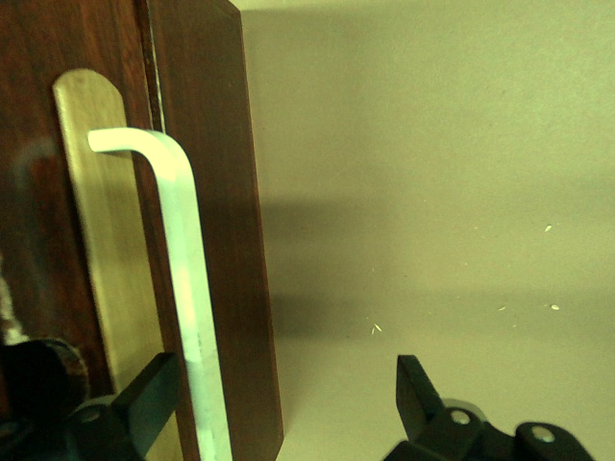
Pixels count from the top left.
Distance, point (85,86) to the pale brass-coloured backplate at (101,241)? 5.3 centimeters
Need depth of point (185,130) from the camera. 18.8 centimeters
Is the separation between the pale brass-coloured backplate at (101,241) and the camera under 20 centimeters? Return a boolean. True
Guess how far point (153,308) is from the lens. 15.5 centimeters
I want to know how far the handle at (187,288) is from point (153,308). 3.5 centimeters
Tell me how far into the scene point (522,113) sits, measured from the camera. 23.0 centimeters
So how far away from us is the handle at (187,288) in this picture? 13.1 centimeters
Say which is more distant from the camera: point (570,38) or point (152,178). Point (570,38)
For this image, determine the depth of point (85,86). 12.6 centimeters
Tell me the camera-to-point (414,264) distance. 26.7 centimeters
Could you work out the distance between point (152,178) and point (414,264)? 18.5 centimeters
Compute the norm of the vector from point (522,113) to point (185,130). 20.1 centimeters
